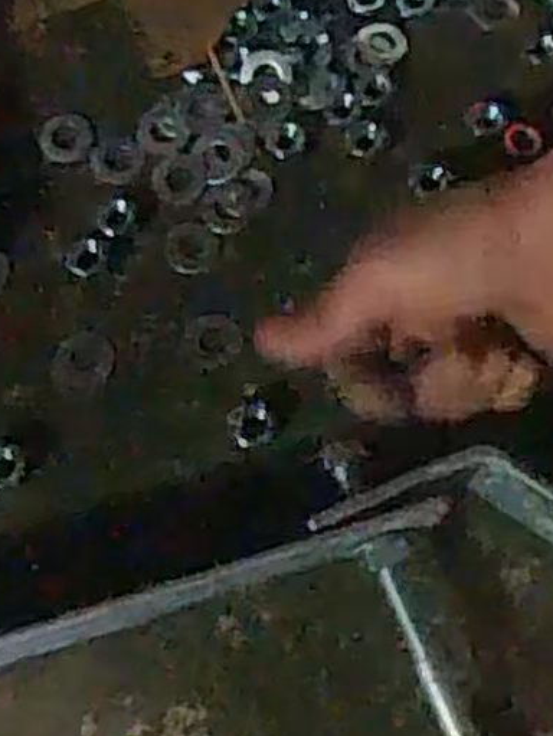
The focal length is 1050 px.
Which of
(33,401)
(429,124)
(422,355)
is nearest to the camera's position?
(422,355)

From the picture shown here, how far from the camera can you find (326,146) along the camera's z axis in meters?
0.488

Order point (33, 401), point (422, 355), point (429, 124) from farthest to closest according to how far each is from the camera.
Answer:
1. point (429, 124)
2. point (33, 401)
3. point (422, 355)

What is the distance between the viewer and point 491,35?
521 millimetres

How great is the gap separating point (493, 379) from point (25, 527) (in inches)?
7.73

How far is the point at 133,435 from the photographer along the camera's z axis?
44.7 centimetres

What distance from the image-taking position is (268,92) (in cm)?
49.3

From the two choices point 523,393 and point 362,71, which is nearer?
point 523,393

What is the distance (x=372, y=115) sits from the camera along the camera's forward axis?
0.496 m

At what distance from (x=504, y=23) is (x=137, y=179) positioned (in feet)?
0.653

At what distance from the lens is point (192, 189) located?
48.4cm

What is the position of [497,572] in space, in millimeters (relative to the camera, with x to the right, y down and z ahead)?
(91, 84, 436)

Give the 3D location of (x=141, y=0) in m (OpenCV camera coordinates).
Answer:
(-0.065, -0.178, 0.506)

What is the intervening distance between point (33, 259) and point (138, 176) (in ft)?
0.211

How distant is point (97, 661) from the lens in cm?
41.3

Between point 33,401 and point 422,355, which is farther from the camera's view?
point 33,401

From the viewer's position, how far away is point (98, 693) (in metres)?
0.408

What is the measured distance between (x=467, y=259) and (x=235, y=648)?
0.581ft

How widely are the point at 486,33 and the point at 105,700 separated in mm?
358

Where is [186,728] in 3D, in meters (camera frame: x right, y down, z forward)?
(-0.035, 0.139, 0.406)

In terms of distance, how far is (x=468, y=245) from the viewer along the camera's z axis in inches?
14.81

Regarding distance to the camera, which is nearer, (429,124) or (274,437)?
(274,437)

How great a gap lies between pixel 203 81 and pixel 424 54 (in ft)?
0.362
